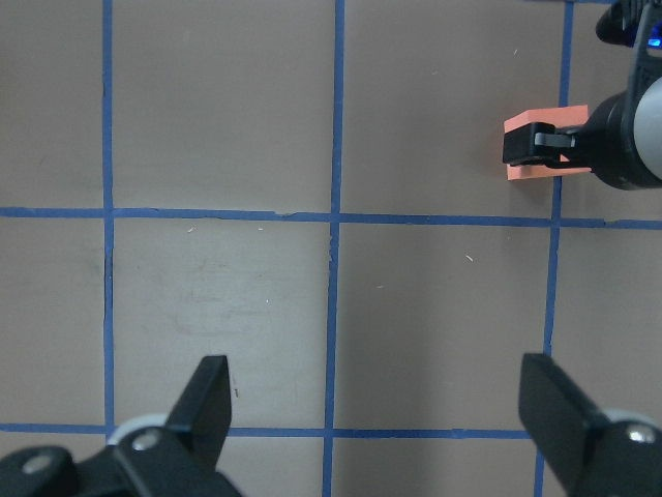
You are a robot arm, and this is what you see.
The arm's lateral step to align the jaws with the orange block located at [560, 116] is 18.9 cm right.
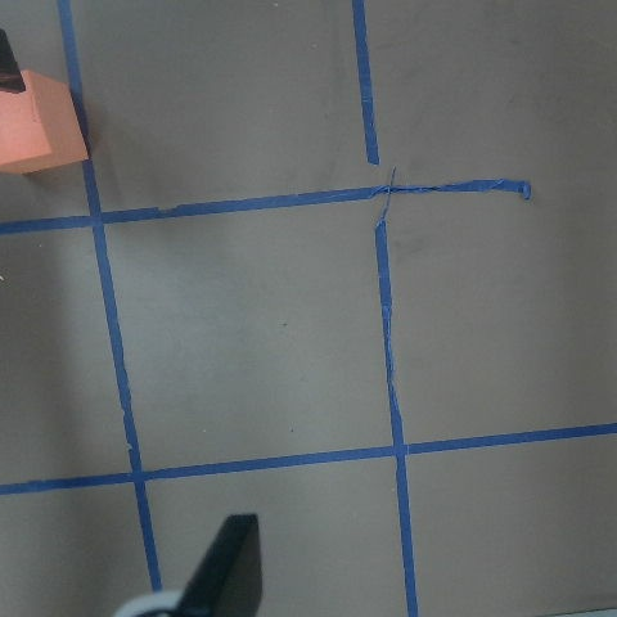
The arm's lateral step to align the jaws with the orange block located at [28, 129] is 28.9 cm left.
